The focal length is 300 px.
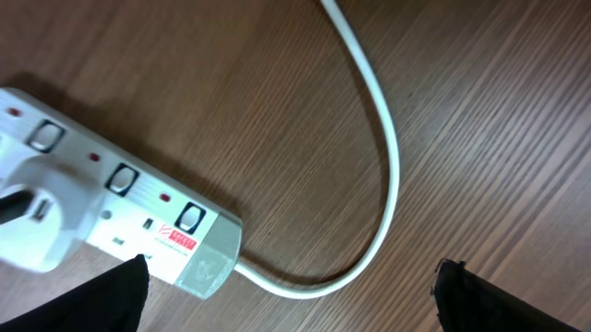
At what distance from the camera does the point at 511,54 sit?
25.1 centimetres

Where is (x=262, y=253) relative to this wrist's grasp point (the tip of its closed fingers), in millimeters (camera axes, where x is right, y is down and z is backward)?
(-26, 41, -164)

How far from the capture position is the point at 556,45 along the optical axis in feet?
0.834

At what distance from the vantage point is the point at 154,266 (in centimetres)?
22.6

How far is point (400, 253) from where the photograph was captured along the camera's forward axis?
27.7cm

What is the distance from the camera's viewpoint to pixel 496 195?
278mm

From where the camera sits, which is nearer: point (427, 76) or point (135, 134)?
point (135, 134)

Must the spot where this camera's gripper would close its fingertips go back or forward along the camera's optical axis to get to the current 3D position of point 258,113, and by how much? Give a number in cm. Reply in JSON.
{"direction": "forward", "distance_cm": 13.9}

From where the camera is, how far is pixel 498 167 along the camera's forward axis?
0.892 ft

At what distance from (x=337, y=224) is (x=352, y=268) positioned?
0.047 metres

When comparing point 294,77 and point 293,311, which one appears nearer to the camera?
point 294,77

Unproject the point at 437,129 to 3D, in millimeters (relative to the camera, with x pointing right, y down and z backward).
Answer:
(124, -31, -256)

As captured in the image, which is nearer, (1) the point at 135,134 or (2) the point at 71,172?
(2) the point at 71,172

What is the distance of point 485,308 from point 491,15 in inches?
10.18

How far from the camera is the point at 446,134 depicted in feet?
0.847

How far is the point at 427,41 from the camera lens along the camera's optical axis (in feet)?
0.784

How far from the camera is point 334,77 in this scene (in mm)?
236

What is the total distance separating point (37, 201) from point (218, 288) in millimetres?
135

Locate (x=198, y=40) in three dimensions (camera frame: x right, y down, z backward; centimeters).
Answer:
(-6.9, -9.1, -21.7)

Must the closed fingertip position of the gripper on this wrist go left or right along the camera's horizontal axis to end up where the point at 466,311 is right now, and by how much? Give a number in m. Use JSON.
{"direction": "right", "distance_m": 0.046}

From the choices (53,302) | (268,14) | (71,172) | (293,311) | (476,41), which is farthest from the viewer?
(293,311)

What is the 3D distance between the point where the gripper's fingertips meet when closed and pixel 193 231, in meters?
0.149

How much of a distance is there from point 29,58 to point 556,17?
0.408m

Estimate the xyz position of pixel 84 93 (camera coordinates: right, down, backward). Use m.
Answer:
(-0.151, -0.052, -0.214)

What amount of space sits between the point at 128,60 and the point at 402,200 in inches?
9.69

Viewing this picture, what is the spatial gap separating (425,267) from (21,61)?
14.40 inches

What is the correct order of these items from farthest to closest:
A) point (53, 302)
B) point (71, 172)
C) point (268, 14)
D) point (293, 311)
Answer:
1. point (293, 311)
2. point (268, 14)
3. point (71, 172)
4. point (53, 302)
